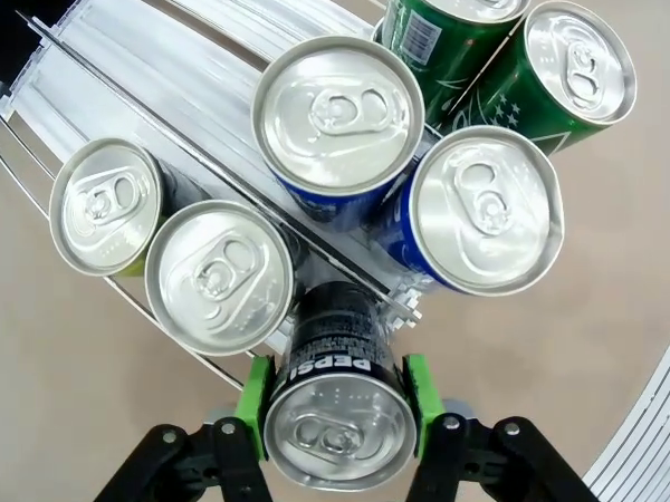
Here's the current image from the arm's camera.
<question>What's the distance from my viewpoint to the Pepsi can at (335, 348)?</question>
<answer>5.0 inches</answer>
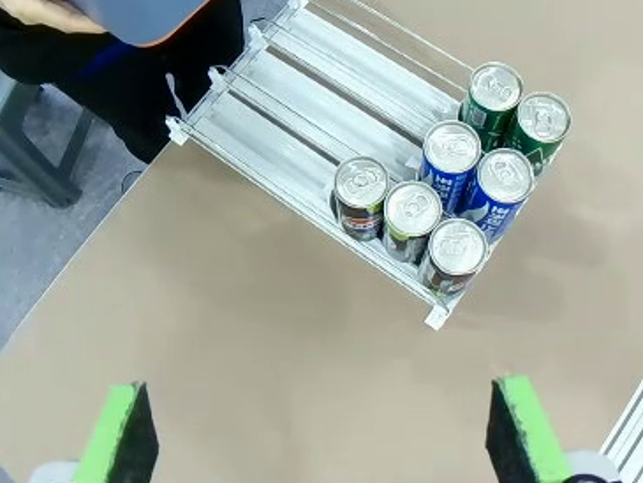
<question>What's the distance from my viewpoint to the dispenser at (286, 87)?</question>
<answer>28.7 inches</answer>
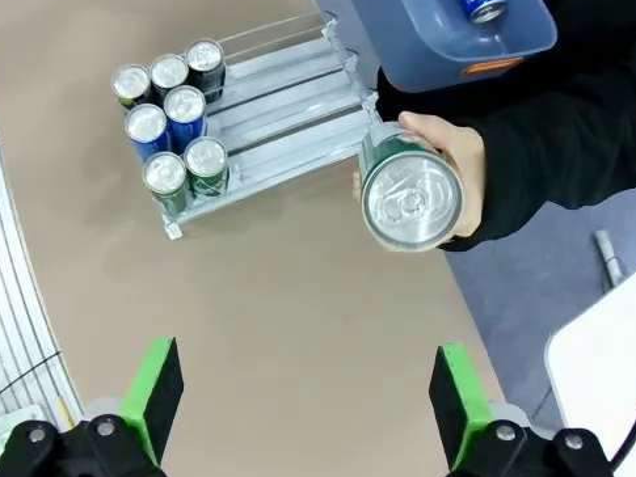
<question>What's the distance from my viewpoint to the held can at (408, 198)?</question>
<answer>13.1 inches</answer>
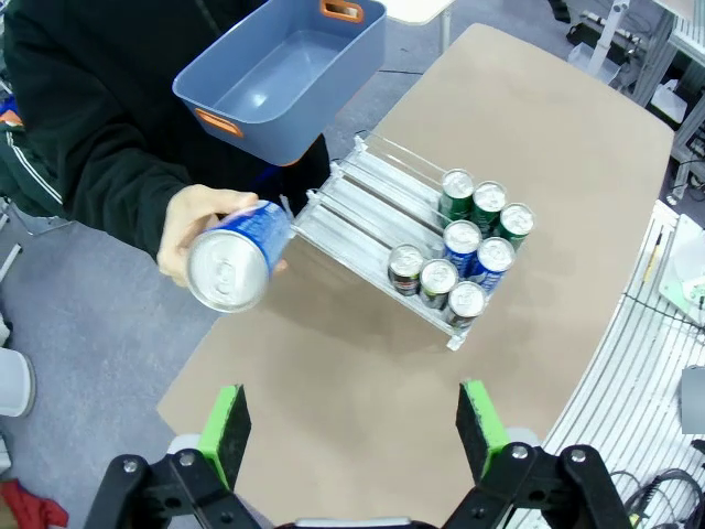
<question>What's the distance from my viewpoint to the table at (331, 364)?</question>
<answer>26.0 inches</answer>
